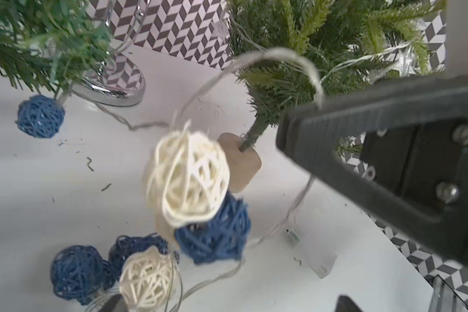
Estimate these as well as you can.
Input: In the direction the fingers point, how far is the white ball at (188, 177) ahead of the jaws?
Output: Still 0.7 inches.
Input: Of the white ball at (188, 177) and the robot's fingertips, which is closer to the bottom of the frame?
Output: The robot's fingertips are nearer the bottom of the frame than the white ball at (188, 177).
